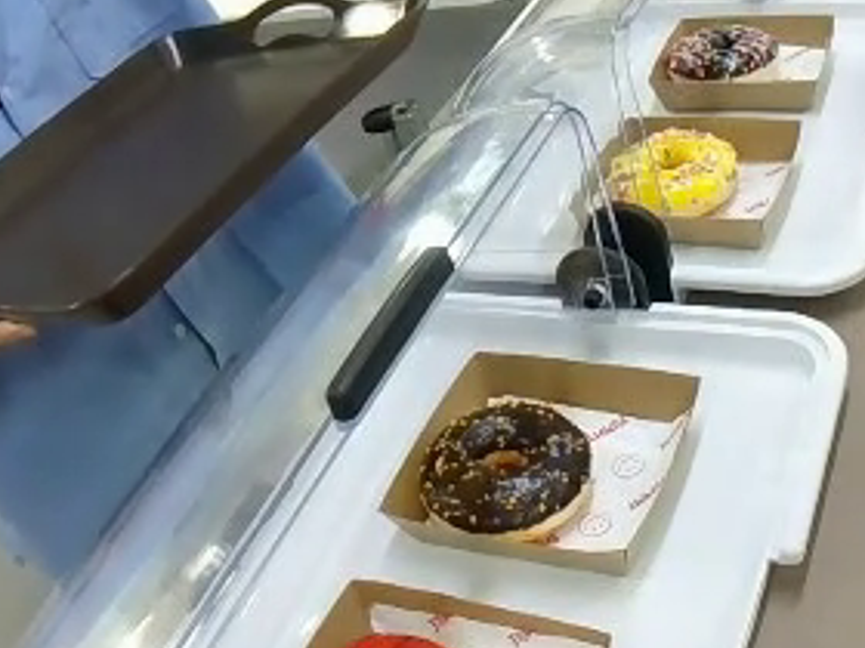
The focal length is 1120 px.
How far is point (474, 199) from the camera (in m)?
0.499
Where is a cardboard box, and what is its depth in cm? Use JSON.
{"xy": [644, 405], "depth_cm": 63.3}
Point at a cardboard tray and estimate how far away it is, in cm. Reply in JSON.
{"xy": [576, 384], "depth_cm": 64.5}
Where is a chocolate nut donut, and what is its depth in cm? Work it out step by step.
Position in the image: (508, 470)
Edge pixels: (427, 454), (588, 481)
Apparent size = √((588 - 427)² + (481 - 454)²) = 163 px
Physical size ≈ 8.9 cm
Distance = focal length · physical size / apparent size = 1120 · 8.9 / 163 = 61.2 cm
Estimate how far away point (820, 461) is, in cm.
56.5
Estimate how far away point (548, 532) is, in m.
0.565
